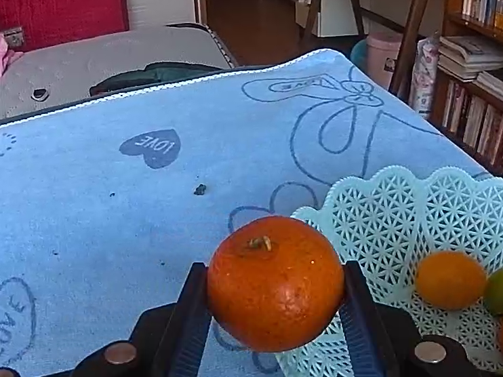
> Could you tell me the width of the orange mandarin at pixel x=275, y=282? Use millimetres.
Approx. 36 millimetres.
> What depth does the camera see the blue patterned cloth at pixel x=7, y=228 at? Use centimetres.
Approx. 30.4 centimetres.
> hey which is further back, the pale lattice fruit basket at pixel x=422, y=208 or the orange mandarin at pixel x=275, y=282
The pale lattice fruit basket.
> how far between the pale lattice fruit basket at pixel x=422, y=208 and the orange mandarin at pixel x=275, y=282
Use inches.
Approx. 7.6 inches.
